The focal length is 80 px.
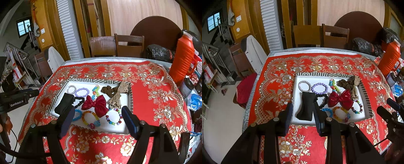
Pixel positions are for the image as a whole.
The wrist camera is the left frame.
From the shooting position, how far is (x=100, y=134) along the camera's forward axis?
22.4 cm

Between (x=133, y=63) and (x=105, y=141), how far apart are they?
1.750 ft

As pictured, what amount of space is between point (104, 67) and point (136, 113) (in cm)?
36.0

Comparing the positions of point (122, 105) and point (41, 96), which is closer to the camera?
point (122, 105)

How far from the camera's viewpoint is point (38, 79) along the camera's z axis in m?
1.749

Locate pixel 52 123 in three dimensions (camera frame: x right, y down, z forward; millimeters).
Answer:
(-49, 40, 66)

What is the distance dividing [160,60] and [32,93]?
99.8 cm

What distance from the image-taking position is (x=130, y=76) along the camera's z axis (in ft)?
1.362

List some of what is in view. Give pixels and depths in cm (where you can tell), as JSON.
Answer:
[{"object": "purple bead bracelet", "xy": [82, 92]}, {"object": "brown scrunchie", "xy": [109, 91], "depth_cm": 33.1}, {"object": "black pouch", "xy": [64, 104], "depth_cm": 29.7}, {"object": "orange jug", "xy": [182, 60]}, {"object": "red floral tablecloth", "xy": [151, 101], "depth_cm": 27.9}, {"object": "tan bow", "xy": [117, 98], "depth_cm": 28.6}]

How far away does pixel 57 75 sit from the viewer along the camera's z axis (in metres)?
0.528

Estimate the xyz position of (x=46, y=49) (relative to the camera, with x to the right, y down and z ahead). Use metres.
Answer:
(-0.707, -0.517, 0.807)

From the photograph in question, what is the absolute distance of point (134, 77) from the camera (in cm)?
40.6

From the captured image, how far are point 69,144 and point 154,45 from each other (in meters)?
1.062

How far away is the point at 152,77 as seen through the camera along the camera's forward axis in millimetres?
382

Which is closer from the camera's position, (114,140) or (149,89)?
(114,140)

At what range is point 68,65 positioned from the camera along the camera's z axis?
2.030 feet

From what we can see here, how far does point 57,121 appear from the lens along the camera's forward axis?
69mm

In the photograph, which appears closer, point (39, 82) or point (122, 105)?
point (122, 105)
